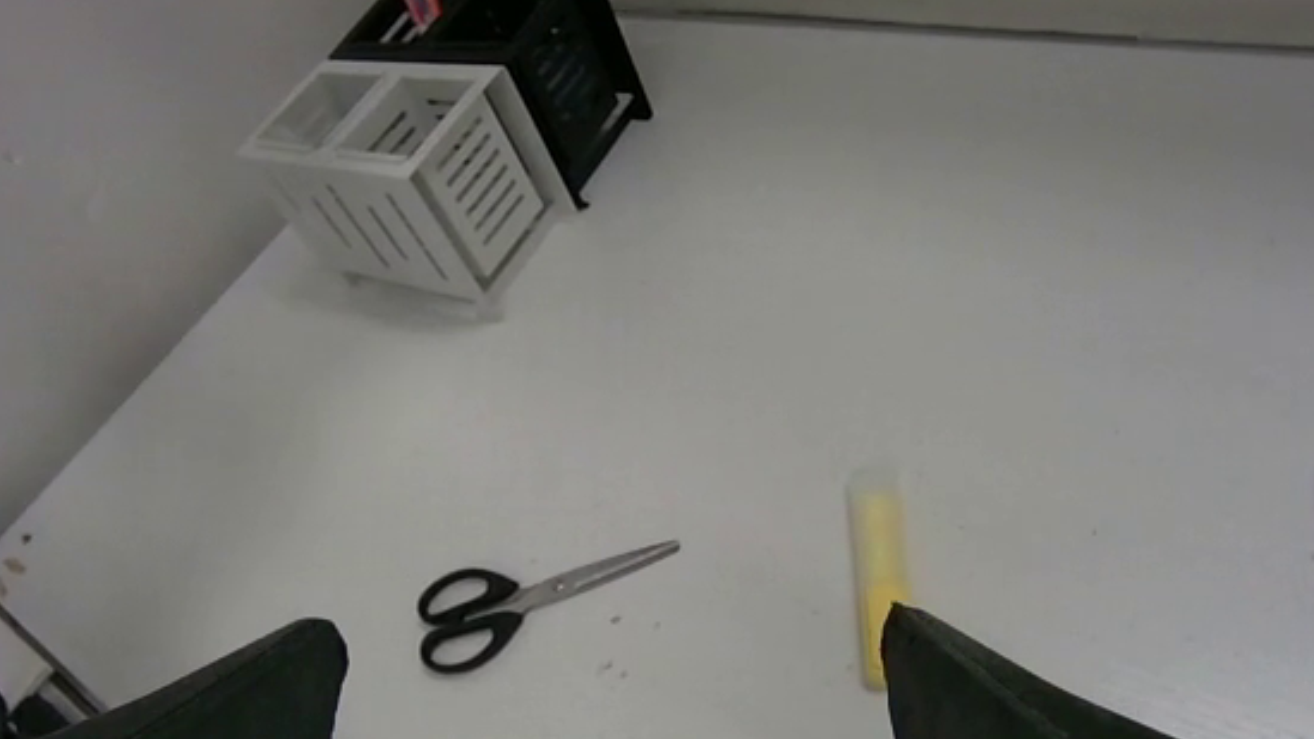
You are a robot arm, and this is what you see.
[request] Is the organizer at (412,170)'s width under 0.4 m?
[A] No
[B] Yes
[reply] [B] Yes
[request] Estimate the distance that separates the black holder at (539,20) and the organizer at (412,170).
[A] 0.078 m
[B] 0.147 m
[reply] [B] 0.147 m
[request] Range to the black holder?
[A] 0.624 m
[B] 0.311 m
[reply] [A] 0.624 m
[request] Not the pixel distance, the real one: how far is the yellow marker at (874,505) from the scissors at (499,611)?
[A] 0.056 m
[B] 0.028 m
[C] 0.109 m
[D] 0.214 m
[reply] [D] 0.214 m
